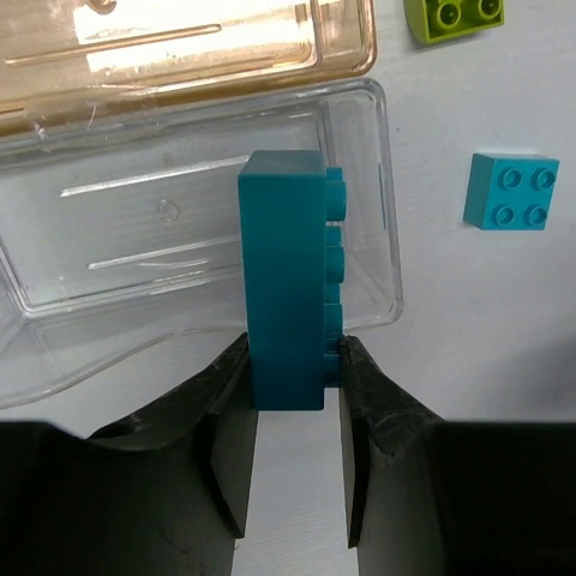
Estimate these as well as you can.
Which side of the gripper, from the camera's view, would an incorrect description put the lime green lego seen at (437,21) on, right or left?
Left
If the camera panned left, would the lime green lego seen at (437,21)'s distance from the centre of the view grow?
Yes
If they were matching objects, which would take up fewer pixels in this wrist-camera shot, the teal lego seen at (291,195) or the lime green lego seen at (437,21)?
The lime green lego
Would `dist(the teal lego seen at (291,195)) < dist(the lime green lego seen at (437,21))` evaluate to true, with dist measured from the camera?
Yes
